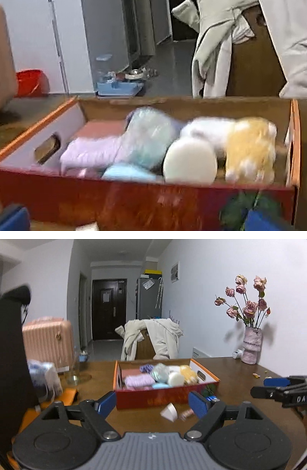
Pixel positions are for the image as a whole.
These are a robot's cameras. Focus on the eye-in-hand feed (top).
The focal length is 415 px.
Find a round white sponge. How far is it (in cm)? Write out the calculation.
Pixel: (189, 160)
Edge pixels: (164, 158), (217, 161)
Span in the image = √((217 − 164)² + (161 − 158)²) = 53 px
Physical span ≈ 6.0 cm
Depth = focal length × physical span / span in the image = 415 × 6.0 / 53 = 47.0 cm
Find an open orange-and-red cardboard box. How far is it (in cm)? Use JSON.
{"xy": [138, 203], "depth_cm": 39.0}
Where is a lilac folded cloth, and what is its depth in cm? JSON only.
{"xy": [90, 152], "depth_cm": 51.9}
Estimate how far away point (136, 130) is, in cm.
48.5
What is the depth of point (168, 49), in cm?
476.8
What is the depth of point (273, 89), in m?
1.225
